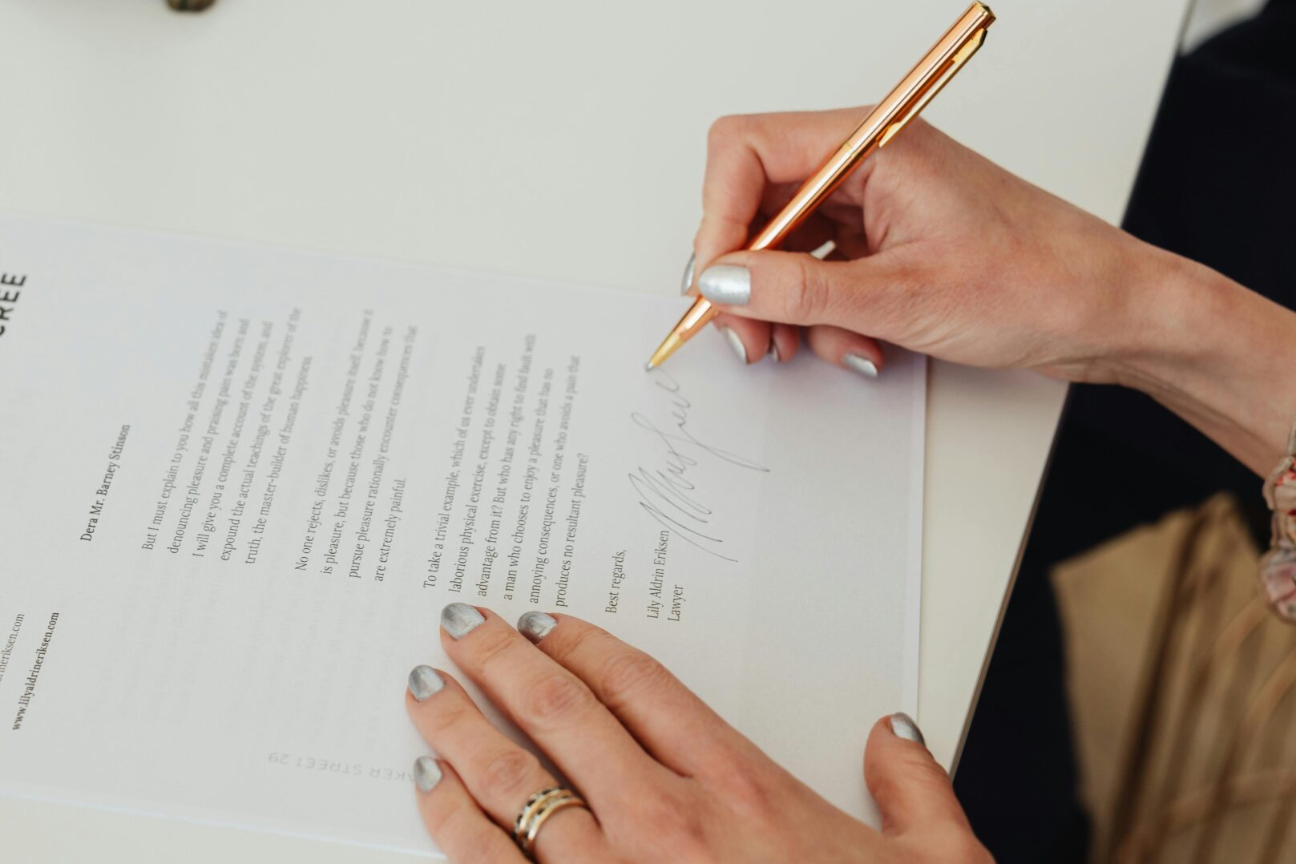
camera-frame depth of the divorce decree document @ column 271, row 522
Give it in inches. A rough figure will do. The camera is 20 in from the divorce decree document @ column 271, row 522.
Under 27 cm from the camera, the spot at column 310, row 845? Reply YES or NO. NO
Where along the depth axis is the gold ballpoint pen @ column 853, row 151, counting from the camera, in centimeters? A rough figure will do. 52 cm or so.
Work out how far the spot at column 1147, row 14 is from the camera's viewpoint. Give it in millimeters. It's about 637 mm away.
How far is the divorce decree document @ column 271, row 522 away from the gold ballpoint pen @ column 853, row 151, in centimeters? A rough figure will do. That's roughly 16 cm.
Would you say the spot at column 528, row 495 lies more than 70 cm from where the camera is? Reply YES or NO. NO
